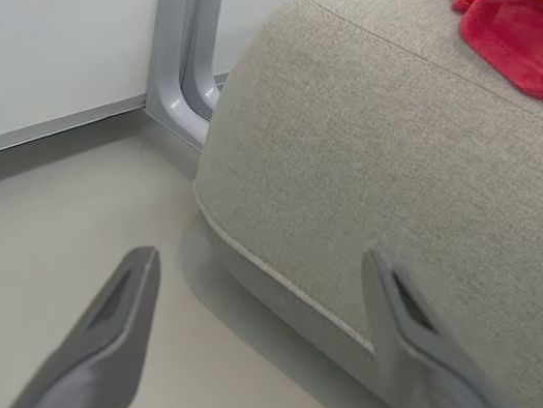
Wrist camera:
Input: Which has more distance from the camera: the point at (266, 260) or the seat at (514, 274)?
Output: The point at (266, 260)
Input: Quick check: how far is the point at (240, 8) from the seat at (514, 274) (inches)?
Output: Approx. 22.7 inches
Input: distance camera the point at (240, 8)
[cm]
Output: Approx. 75.4 centimetres
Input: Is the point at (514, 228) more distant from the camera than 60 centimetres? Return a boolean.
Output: False
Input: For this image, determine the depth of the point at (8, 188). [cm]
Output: Approx. 58.0 centimetres
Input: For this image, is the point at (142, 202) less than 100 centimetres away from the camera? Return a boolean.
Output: True
